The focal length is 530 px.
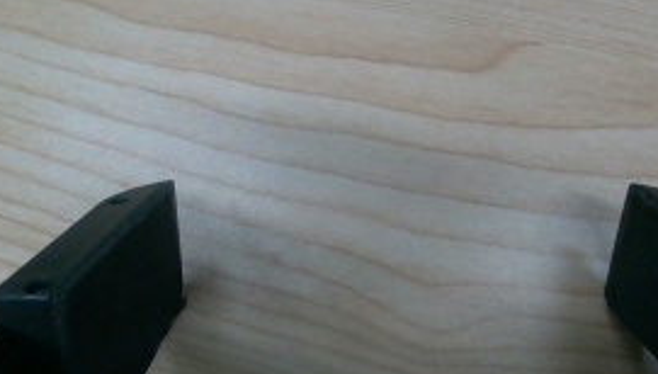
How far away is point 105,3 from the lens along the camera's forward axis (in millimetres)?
138

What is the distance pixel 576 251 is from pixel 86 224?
0.09 metres

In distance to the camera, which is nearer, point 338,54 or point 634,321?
point 634,321

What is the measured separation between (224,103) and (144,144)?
0.02m

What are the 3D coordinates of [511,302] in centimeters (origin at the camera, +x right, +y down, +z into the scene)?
(3.4, 2.2, 9.8)

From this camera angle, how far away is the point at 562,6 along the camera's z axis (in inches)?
5.23

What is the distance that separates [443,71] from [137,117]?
0.235 ft

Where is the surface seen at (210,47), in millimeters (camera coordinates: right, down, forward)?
(-29, -34, 130)

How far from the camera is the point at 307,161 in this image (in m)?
0.11

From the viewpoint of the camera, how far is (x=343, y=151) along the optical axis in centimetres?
11.5

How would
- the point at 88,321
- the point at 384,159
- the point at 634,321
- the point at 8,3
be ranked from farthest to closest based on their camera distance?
the point at 8,3, the point at 384,159, the point at 634,321, the point at 88,321

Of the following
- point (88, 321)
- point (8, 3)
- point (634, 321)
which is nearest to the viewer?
point (88, 321)

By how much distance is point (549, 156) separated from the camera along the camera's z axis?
0.11 meters

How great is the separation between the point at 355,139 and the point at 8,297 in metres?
0.07

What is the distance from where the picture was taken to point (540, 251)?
0.10m

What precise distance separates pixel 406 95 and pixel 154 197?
0.06 metres

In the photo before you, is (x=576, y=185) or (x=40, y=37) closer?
(x=576, y=185)

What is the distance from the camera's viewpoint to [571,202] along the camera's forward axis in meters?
0.11

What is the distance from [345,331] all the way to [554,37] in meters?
0.09

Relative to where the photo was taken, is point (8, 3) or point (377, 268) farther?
point (8, 3)

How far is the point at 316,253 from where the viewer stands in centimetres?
10.4

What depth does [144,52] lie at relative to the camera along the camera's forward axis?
13.0cm

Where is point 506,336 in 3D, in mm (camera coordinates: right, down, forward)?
(32, 27, 95)
